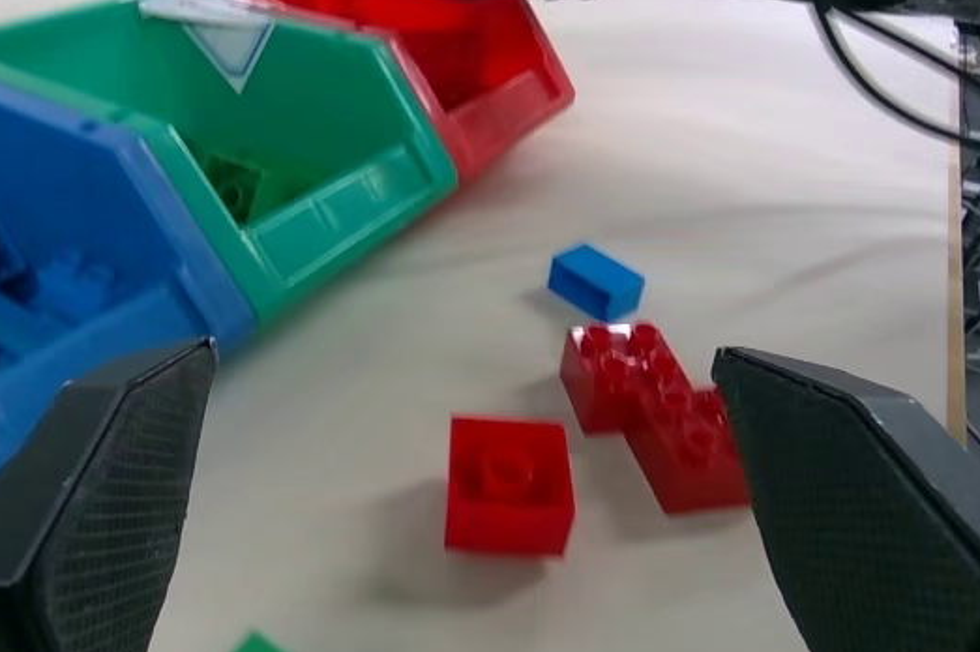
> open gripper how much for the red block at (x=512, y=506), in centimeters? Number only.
3.2
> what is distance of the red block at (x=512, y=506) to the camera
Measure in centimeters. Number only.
18.7
